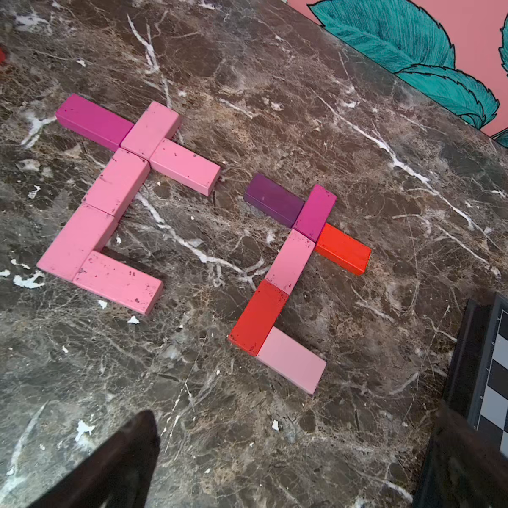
You're trying to reach the red foot block at pixel (251, 330). Move left or right? Answer in a sentence.
Answer: For the red foot block at pixel (251, 330), it's left.
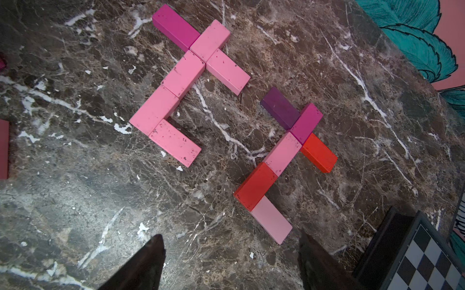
You're trying to reach the pink rectangular block at pixel (275, 224). Move left or right? Answer in a sentence.
Answer: For the pink rectangular block at pixel (275, 224), it's right.
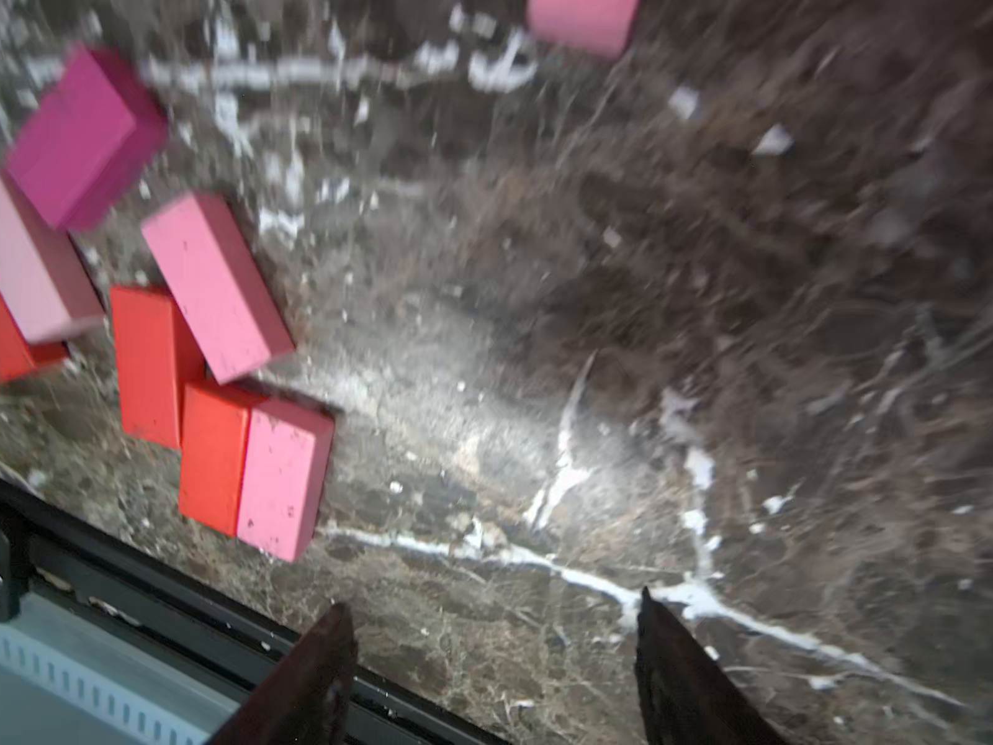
You're trying to reach the pink block at pixel (94, 133). Move left or right? Answer in a sentence.
Answer: For the pink block at pixel (94, 133), it's left.
